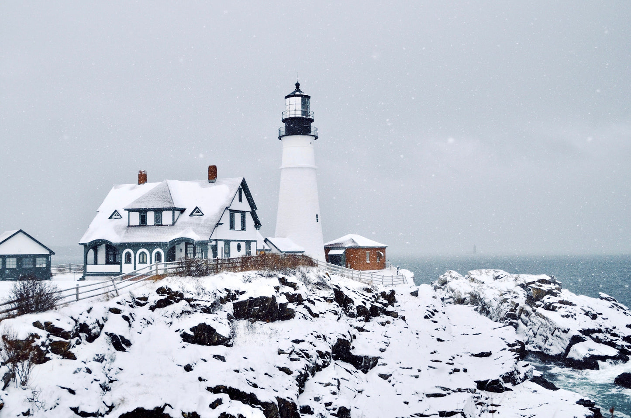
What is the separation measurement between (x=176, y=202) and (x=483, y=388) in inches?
993

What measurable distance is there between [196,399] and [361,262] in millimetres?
31839

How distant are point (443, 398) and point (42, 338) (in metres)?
18.8

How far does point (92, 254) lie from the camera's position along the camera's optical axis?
36.2 meters

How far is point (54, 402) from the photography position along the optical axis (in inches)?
584

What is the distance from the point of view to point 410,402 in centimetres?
2381

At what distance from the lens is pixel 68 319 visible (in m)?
17.7

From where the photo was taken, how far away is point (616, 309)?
45969 millimetres

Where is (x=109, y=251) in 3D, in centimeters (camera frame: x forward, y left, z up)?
(3594, 1589, -330)

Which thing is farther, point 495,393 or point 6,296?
point 495,393

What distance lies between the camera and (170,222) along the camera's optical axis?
35719mm

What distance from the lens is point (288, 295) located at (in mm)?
27125

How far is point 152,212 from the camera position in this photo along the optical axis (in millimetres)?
36250

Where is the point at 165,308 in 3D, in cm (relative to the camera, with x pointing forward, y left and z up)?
(2227, 716, -476)

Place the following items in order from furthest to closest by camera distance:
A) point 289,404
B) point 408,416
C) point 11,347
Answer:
point 408,416 → point 289,404 → point 11,347

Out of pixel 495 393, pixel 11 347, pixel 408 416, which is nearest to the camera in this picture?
pixel 11 347

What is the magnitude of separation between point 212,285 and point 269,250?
655 inches

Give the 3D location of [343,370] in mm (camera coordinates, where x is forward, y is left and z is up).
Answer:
(24875, -1515, -8624)

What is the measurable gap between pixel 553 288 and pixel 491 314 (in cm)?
684

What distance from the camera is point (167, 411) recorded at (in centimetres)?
1631

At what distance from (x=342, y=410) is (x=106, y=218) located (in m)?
26.2

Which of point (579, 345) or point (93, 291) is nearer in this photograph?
point (93, 291)

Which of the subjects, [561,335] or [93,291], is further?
[561,335]
